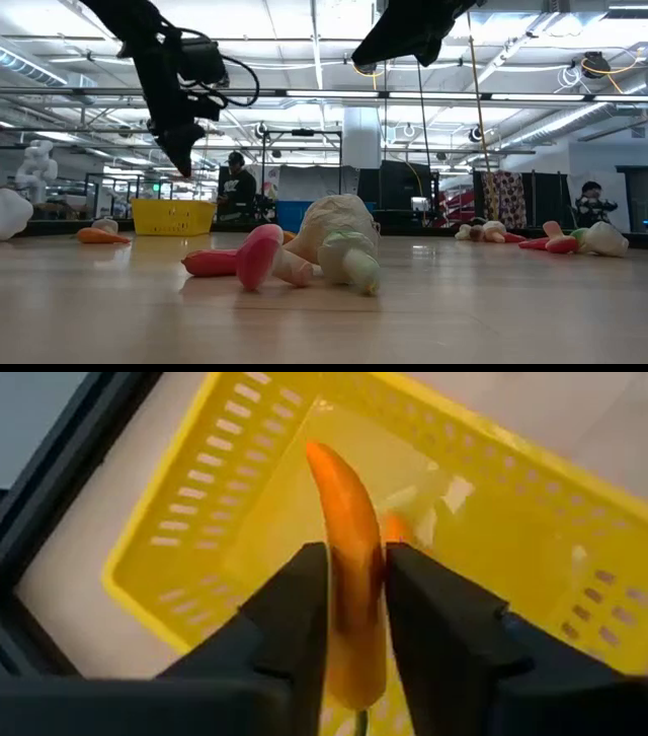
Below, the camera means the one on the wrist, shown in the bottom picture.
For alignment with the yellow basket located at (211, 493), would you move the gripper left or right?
left
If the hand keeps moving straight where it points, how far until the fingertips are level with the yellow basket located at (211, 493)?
about 96 millimeters
